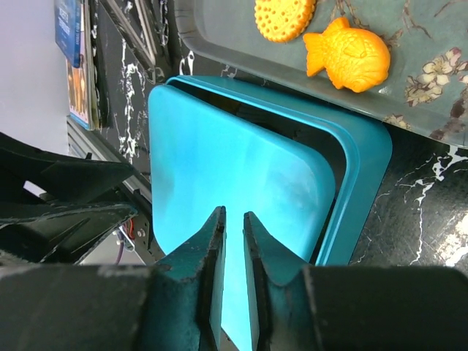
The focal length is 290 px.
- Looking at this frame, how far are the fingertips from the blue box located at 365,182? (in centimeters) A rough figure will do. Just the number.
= 8
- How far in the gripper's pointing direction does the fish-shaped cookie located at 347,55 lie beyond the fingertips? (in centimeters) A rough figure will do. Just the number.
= 8
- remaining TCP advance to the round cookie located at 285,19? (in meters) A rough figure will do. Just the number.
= 0.13
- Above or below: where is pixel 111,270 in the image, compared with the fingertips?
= below
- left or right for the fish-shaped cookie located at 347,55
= right
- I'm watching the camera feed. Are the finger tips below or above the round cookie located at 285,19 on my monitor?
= below
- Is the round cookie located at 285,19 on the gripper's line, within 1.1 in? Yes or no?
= no
